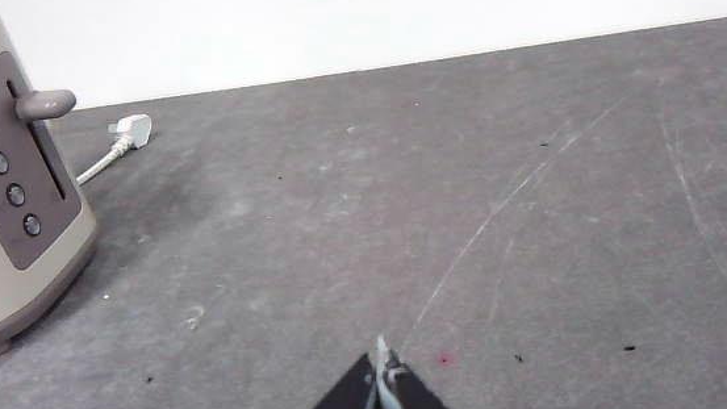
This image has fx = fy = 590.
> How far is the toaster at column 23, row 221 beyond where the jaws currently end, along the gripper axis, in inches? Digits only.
8.9
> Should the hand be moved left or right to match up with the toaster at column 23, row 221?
left
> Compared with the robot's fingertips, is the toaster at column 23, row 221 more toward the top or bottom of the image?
top
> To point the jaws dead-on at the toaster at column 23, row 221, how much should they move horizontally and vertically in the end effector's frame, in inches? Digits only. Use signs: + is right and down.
-8.4, 1.5
